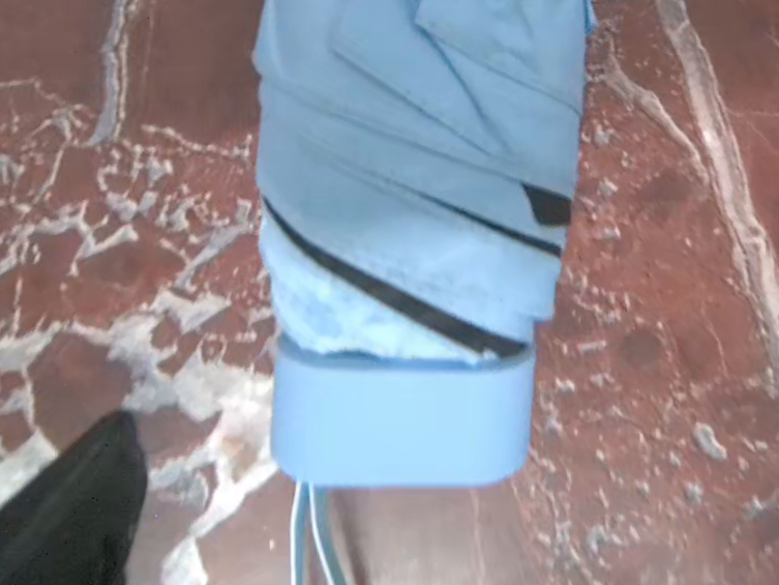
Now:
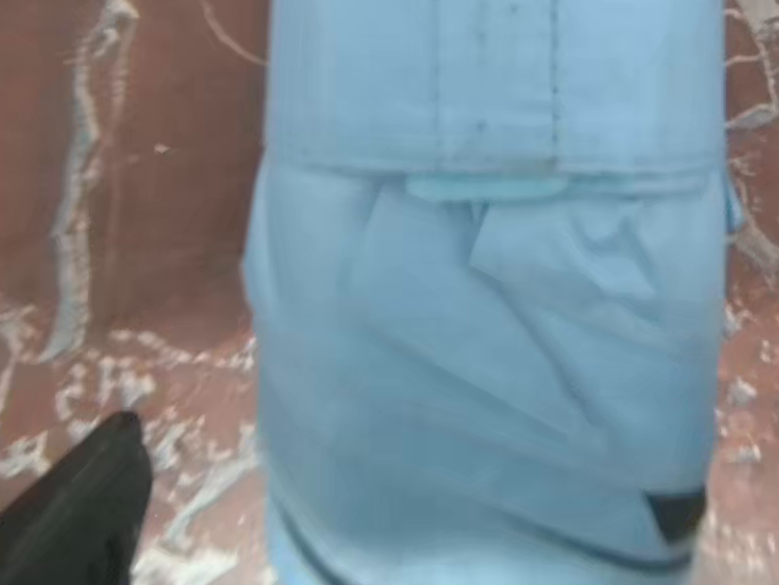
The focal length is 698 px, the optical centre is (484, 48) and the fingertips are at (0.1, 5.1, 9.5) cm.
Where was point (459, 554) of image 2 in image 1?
[400, 225]
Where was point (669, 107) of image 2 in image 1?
out of view
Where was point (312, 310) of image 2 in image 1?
[307, 59]
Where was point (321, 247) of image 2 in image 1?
[316, 14]
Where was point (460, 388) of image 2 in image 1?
[405, 106]
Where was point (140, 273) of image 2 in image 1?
[166, 83]
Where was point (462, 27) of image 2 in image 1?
out of view
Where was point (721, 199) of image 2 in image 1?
[580, 5]
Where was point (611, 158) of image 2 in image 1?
out of view
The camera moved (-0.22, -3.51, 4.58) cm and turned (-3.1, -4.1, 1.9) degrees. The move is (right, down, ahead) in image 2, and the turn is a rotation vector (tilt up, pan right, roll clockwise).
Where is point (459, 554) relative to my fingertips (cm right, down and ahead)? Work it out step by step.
Same point in image 1: (400, 225)
Lens distortion: small
Without the rotation = (400, 225) rotated by (3.1, 4.1, -1.9) degrees = (456, 186)
Disparity in y = 186 - 554 = -368 px
Pixels from centre = 186 - 48 = 138 px
Depth = (focal length * move down - pixels from centre * move ahead) / disparity = (698 * (-3.51) - 138 * 4.58) / (-368) = (-2449.98 - 632.04) / (-368) = -3082.02 / (-368) = 8.4 cm
Right of the camera: about -0.3 cm
Down from the camera: about 5.7 cm
From the fingertips = (right, down, depth) - fingertips = (-0.3, 5.7, 8.4) - (0.1, 5.1, 9.5) = (-0.4, 0.6, -1.1) cm
Would closing now pinch that exact spot? yes
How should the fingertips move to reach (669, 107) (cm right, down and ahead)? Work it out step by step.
Same point in image 1: out of view, so can't triangulate
Depth by eye: about 8.5 cm
Right of the camera = (x - centre x) * depth / focal length = (669 - 484) * 8.5 / 698 = 2.3 cm
Down from the camera = (y - centre y) * depth / focal length = (107 - 48) * 8.5 / 698 = 0.7 cm
From the fingertips = (right, down, depth) - fingertips = (2.3, 0.7, 8.5) - (0.1, 5.1, 9.5) = (2.2, -4.4, -1.0) cm
Would closing now pinch that exact spot? no
